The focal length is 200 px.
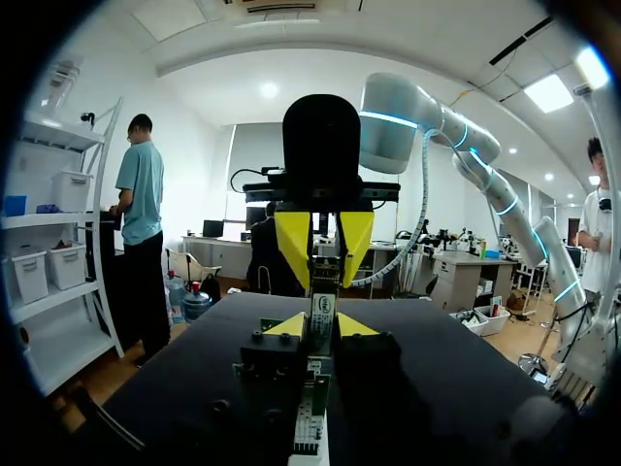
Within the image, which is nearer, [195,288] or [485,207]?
[195,288]

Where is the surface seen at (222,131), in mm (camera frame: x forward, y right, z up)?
(2874, -1671, 1815)

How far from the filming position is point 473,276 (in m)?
1.573

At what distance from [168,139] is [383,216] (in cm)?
312.4

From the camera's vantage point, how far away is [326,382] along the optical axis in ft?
0.360

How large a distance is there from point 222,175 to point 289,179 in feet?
10.746

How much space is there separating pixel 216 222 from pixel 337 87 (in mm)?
2267

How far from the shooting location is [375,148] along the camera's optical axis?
0.283 meters

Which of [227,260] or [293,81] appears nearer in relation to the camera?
[293,81]

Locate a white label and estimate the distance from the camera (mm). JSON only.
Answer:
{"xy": [321, 310], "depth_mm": 100}

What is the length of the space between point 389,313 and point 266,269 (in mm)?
1421

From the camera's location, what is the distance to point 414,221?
9.436 ft

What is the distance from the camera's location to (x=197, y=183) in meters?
2.555

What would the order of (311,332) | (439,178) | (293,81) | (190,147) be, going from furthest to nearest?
1. (439,178)
2. (190,147)
3. (293,81)
4. (311,332)

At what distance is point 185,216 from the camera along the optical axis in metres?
2.360

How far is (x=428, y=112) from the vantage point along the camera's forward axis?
0.251 meters

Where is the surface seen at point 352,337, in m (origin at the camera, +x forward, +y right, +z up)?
(0.081, 0.014, -0.044)

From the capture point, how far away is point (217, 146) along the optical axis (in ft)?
9.474
